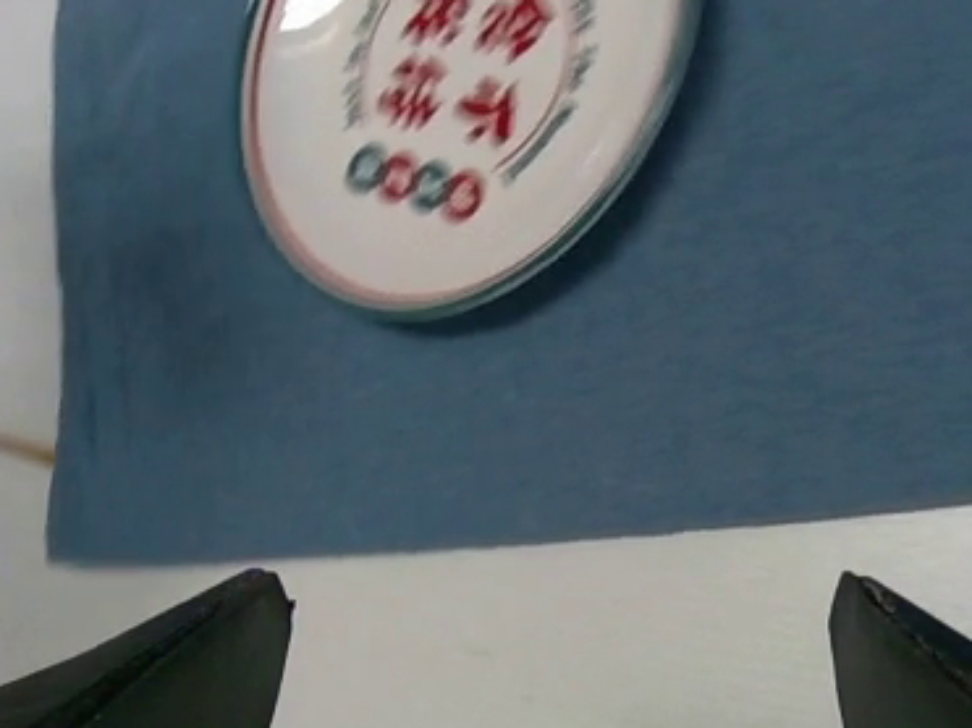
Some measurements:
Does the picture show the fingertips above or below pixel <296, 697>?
The fingertips appear above pixel <296, 697> in the picture.

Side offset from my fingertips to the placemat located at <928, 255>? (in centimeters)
10 centimeters right, roughly.

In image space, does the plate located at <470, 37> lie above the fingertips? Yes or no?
Yes.

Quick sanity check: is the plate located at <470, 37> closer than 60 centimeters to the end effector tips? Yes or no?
Yes

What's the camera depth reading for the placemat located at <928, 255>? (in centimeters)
I'd estimate 29 centimeters.

